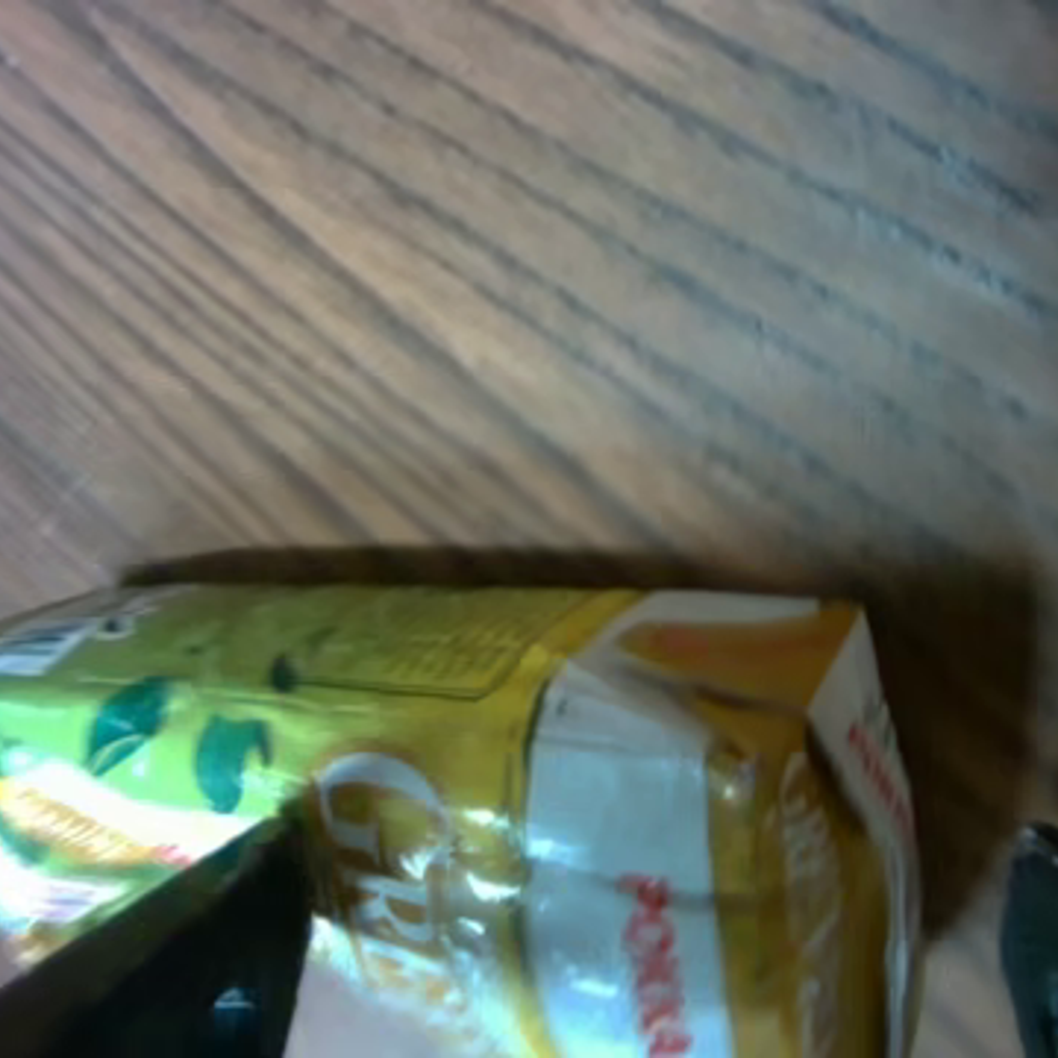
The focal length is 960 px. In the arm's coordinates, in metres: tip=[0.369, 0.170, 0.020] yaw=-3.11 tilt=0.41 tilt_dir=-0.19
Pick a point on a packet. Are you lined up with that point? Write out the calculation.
Packet: at (580, 774)
Spot straight below the gripper: (650, 874)
Error right in the picture ≈ -0.002 m
Error up in the picture ≈ 0.018 m
Picture right, in the arm's axes = (cos(yaw), sin(yaw)) = (cos(-3.11), sin(-3.11)) = (-1.000, -0.032)
Picture up, in the arm's axes = (-sin(yaw), cos(yaw)) = (0.032, -1.000)
Move = error right × picture right + error up × picture up = -0.002 × (-1.000, -0.032) + 0.018 × (0.032, -1.000) = (0.003, -0.018) m
New position = tip + move = (0.369, 0.170) + (0.003, -0.018) = (0.372, 0.152) m
Distance to move = √(0.003² + (-0.018)²) = 0.018 m
Lined up (within 0.02 m)? 0.018 < 0.02, so yes
